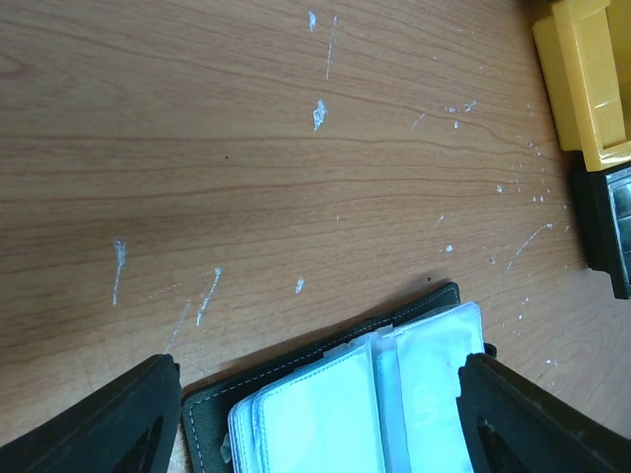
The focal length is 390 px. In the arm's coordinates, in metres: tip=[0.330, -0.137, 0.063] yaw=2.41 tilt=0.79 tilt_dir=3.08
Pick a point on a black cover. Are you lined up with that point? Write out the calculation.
Black cover: pixel (207, 406)
Spot straight below the gripper: (226, 340)
Error right in the image ~ -0.008 m
Error up in the image ~ -0.021 m
Image right, in the arm's axes = (cos(yaw), sin(yaw)) = (cos(2.41), sin(2.41)) = (-0.744, 0.668)
Image up, in the arm's axes = (-sin(yaw), cos(yaw)) = (-0.668, -0.744)
Move = error right * image right + error up * image up = -0.008 * (-0.744, 0.668) + (-0.021) * (-0.668, -0.744) = (0.020, 0.010) m
New position = tip + move = (0.330, -0.137) + (0.020, 0.010) = (0.350, -0.127) m
Distance to move = sqrt(0.020**2 + 0.010**2) = 0.022 m
Lined up (within 0.02 m)? 0.022 >= 0.02, so no
